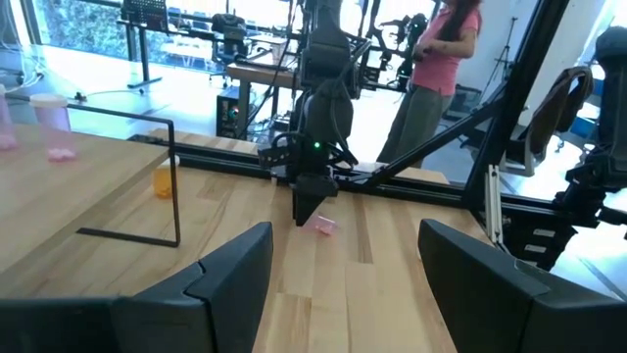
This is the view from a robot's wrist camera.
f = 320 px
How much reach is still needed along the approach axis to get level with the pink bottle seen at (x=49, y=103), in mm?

approximately 193 mm

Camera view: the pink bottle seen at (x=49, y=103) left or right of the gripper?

left

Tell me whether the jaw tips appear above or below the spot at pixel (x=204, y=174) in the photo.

below

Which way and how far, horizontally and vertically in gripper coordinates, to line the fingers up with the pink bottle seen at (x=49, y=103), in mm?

left by 253 mm, then up by 23 mm

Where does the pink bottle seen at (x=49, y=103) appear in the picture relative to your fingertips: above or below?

above

